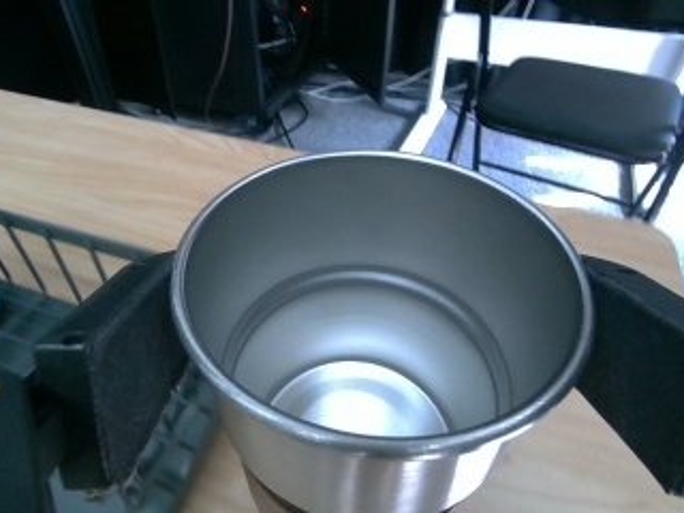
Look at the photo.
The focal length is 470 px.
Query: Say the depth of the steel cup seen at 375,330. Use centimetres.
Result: 13.8 cm.
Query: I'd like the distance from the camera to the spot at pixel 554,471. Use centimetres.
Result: 24.0 cm.
